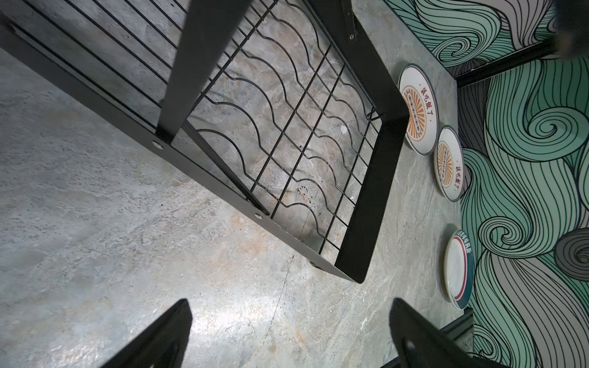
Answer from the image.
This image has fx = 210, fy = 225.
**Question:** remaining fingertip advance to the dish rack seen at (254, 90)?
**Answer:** Close to 214mm.

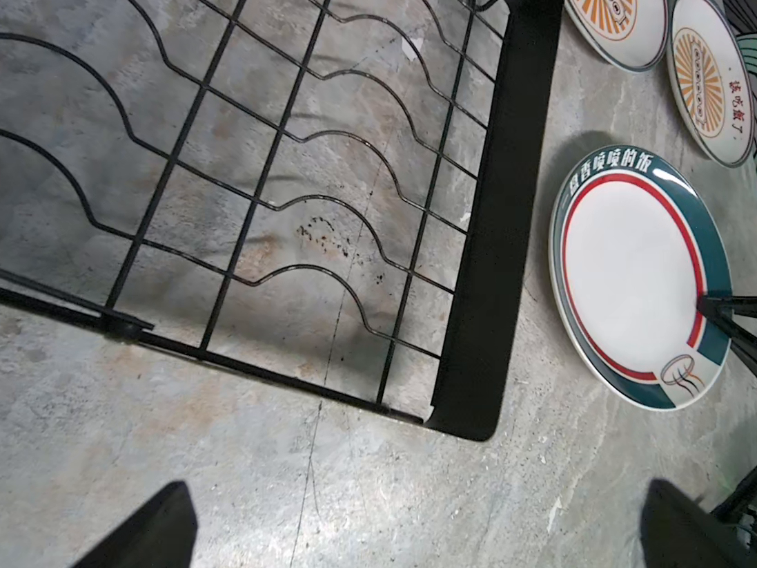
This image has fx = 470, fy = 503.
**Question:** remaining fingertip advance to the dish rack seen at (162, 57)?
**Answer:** Close to 159mm.

